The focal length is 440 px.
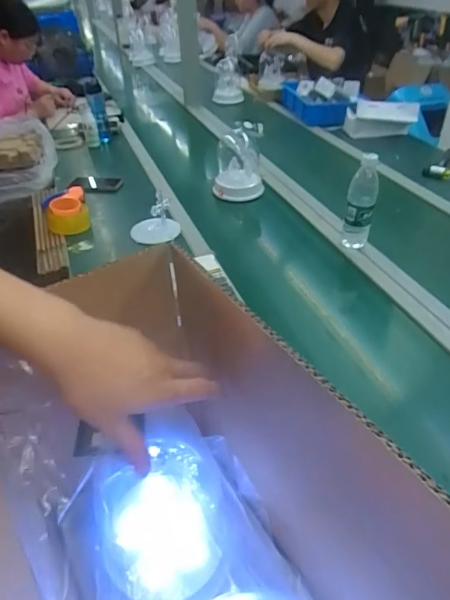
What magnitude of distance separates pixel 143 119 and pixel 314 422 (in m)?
1.850

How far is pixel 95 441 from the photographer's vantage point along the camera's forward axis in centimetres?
40.4

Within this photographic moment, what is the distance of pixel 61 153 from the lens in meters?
1.707

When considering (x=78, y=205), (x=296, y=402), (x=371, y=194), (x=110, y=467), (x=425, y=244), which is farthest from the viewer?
(x=425, y=244)

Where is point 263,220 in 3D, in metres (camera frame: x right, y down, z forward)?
(0.124, -0.256, 1.407)

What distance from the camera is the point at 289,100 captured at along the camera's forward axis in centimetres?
212.9

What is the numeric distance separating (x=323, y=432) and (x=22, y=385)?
1.087 ft

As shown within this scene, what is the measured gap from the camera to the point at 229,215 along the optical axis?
4.638ft

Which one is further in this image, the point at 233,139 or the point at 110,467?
the point at 233,139

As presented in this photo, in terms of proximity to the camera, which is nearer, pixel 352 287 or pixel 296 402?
pixel 296 402

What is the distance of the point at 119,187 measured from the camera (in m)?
1.367

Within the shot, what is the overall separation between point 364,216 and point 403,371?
17.95 inches

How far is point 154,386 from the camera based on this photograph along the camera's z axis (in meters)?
0.350

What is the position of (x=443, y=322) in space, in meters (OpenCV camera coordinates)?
(0.442, 0.046, 0.883)

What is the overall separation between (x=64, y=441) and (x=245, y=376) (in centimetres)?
20.4

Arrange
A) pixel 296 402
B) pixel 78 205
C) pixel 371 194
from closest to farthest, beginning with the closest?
pixel 296 402 → pixel 371 194 → pixel 78 205

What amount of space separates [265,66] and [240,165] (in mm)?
1424

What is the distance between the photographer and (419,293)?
0.949m

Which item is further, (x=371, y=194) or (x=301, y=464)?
(x=371, y=194)

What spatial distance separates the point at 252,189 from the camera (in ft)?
4.390

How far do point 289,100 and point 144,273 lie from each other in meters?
2.005

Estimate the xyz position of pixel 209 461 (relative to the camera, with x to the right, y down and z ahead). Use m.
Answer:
(-0.017, 0.178, 0.481)

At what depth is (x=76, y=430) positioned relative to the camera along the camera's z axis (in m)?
0.401
